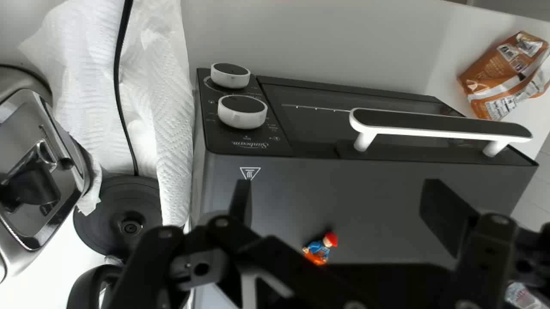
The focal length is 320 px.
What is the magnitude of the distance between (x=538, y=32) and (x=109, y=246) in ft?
2.469

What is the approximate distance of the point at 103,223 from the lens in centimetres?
43.9

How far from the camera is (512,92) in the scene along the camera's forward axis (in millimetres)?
487

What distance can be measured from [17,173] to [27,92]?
0.088 m

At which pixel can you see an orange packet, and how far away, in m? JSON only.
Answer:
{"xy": [502, 77], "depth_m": 0.492}

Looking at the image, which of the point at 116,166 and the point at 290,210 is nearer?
the point at 290,210

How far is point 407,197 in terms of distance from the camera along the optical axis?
0.313 m

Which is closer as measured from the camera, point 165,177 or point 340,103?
point 165,177

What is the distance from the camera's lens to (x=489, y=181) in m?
0.330

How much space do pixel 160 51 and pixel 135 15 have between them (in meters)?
0.055

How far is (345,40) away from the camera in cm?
43.7

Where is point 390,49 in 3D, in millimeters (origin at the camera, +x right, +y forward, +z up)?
(165, 460, 157)

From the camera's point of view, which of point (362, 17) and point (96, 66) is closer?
point (96, 66)

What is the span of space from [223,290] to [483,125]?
29.7cm

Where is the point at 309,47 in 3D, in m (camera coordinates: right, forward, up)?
(0.043, 0.429, 0.148)

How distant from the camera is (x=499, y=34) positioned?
1.630 feet

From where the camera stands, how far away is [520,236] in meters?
0.113

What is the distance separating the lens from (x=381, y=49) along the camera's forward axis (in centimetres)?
45.7
